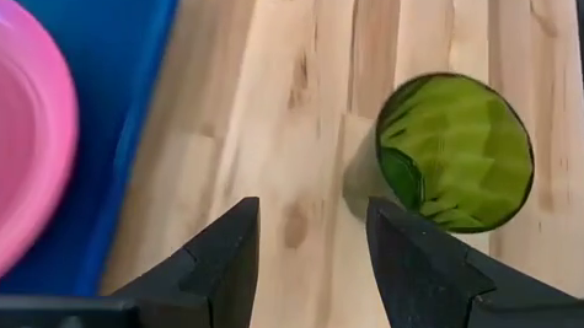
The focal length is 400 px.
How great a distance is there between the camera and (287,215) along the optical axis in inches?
12.07

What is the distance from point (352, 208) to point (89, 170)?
0.202 metres

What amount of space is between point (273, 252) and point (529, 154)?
178 millimetres

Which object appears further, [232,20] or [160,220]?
[232,20]

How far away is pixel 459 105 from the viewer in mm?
240

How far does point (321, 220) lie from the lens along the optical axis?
0.309 metres

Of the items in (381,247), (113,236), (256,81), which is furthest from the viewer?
(256,81)

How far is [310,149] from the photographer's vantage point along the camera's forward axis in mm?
323

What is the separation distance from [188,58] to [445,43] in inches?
9.23

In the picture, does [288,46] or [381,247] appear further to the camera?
[288,46]

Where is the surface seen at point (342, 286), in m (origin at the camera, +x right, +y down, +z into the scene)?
(0.037, 0.091, 0.299)

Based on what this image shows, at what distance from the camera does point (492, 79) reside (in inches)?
14.40

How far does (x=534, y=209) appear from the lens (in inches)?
13.28

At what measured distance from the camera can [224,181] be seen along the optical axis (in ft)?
1.005

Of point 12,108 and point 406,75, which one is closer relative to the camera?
point 12,108

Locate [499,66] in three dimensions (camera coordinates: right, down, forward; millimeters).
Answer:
(193, -91, 370)

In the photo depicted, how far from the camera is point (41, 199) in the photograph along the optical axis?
257mm

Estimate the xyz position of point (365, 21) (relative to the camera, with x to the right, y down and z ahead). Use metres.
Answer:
(0.068, -0.131, 0.362)

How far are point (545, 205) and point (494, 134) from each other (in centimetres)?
15.4

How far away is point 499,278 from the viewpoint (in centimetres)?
6.5

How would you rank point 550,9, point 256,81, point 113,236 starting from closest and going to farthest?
point 113,236, point 256,81, point 550,9

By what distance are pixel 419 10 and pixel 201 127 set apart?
234 millimetres

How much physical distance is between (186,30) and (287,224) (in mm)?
185
